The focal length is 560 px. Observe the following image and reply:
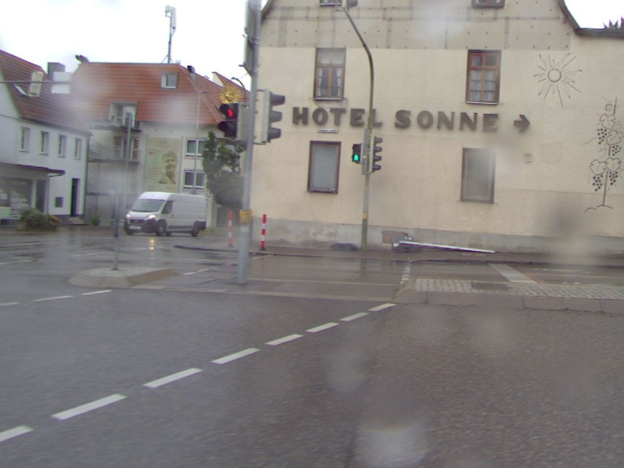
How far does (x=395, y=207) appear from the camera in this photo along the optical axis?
18.0 meters

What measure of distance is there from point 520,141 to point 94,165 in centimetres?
4487

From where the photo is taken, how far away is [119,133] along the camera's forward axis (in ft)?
172

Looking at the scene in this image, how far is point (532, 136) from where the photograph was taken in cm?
1693

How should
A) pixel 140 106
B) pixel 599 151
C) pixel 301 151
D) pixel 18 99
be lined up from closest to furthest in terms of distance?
pixel 599 151, pixel 301 151, pixel 18 99, pixel 140 106

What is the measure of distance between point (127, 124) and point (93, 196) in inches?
318

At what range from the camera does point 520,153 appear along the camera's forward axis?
669 inches

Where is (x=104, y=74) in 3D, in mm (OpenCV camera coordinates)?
(-18887, -14088, 51929)

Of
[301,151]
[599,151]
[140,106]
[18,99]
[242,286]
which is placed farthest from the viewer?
[140,106]

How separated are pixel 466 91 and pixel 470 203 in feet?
11.4

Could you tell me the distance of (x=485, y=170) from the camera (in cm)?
1741

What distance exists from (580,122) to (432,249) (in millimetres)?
5931

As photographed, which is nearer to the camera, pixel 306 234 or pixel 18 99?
pixel 306 234

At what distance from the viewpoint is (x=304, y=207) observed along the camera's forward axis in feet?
61.6

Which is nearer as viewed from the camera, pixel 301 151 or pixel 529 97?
pixel 529 97

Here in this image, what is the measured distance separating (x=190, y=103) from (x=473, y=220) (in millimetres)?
37256

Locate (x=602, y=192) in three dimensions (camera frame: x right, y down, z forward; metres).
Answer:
(8.95, -1.22, 16.49)

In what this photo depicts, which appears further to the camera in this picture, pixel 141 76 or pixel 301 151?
pixel 141 76

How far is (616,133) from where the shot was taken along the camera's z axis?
16.3 metres

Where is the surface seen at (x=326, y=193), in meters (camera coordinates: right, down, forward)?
(0.48, -1.31, 18.59)

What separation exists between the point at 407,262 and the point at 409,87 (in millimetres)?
5441

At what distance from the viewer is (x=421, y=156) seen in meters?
17.8

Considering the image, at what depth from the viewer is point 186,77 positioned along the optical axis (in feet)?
164
